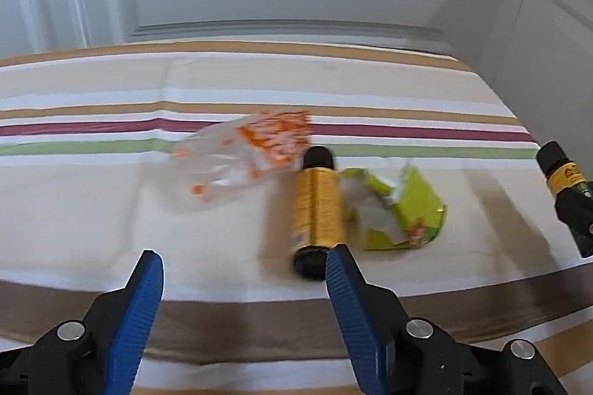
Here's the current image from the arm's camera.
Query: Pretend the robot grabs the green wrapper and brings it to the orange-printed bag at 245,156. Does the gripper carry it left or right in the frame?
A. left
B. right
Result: A
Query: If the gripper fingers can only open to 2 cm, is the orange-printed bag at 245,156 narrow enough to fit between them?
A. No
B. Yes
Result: A
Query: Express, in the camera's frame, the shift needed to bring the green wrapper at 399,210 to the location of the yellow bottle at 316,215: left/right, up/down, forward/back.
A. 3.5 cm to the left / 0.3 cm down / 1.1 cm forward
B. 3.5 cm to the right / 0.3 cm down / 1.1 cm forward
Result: A
